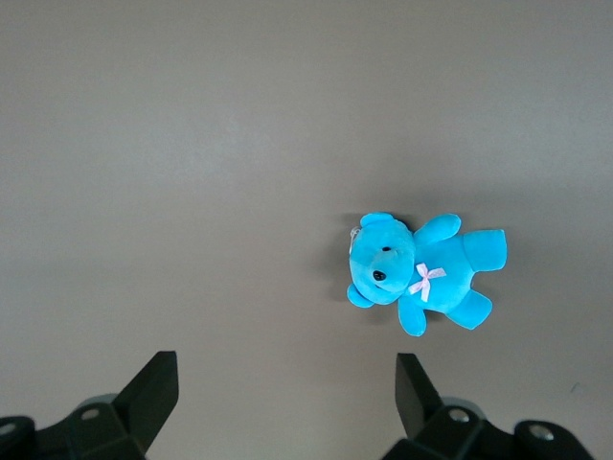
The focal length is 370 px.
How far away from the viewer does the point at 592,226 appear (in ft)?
1.702

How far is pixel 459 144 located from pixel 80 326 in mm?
645

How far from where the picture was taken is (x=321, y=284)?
56.0 cm

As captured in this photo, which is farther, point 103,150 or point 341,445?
point 341,445

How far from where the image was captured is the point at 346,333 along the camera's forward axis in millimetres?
573

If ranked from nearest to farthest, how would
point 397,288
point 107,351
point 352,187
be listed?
point 397,288 → point 352,187 → point 107,351

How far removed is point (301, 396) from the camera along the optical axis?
601 mm

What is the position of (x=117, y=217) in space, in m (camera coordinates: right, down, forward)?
(-0.291, -0.027, 0.560)

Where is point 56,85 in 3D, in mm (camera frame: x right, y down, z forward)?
(-359, -213, 526)

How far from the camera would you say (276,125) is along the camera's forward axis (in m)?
0.519

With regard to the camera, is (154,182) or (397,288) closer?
(397,288)

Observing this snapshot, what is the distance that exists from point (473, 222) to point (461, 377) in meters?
0.242

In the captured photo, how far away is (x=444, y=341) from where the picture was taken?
0.562 metres

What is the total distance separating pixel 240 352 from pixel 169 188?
278 mm

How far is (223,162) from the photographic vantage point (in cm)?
53.4

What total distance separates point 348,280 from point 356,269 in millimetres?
83

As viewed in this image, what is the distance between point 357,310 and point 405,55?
1.216ft

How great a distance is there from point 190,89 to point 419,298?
429 millimetres

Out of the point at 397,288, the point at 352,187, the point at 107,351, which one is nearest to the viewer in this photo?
the point at 397,288

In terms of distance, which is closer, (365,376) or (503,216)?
(503,216)

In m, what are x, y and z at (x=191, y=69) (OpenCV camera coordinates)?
(-0.163, -0.229, 0.511)

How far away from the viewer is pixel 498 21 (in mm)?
474

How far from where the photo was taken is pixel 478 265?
1.620 feet
